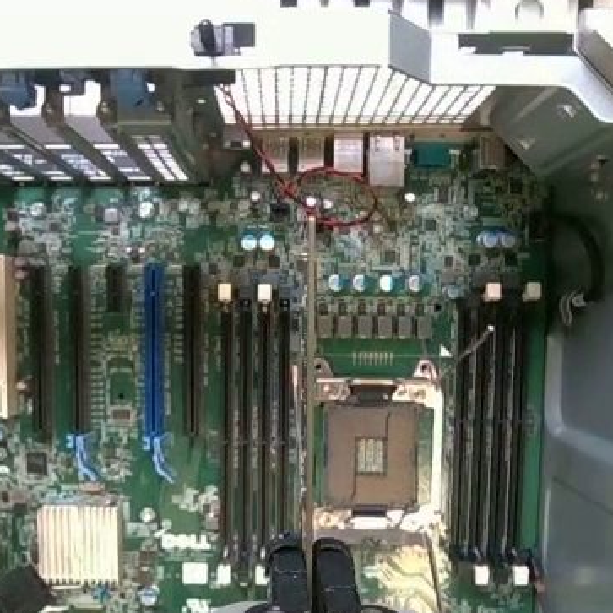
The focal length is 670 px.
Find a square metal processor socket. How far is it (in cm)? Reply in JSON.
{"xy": [372, 441], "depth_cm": 35.8}
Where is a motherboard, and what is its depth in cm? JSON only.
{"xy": [195, 374], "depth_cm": 35.7}
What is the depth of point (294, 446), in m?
0.359
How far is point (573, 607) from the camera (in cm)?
31.5
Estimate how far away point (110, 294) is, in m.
0.352
